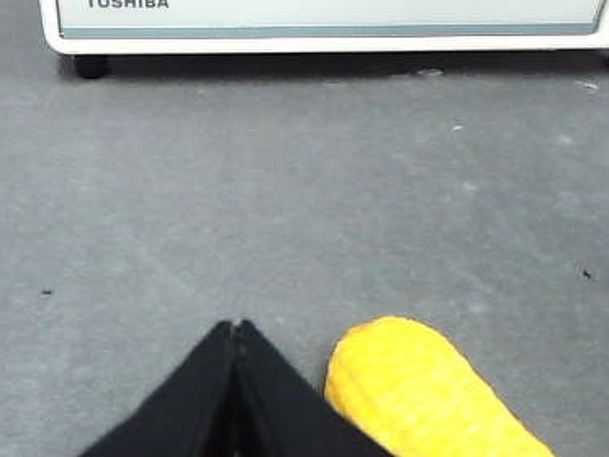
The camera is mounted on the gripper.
### closer to camera: the surface at <529, 264> or the surface at <596, 425>?
The surface at <596, 425> is in front.

### Give the depth of the surface at <246, 46> relative to the camera. Answer in mm. Roughly is fine.
I'd say 392 mm.

### Camera distance of the surface at <141, 338> (mm)? Roughly is fine.
Looks like 272 mm.

### Tell me if the surface at <485, 390> is nearer to the camera than 500 mm. (Y/N)
Y

### How far are the surface at <485, 390> and the surface at <529, 264> from each other (mm)? Roughly is fine.
About 119 mm.

### Guess how far the surface at <300, 302> is from the lens. Answer in mm. Roughly is fine.
I'd say 294 mm.

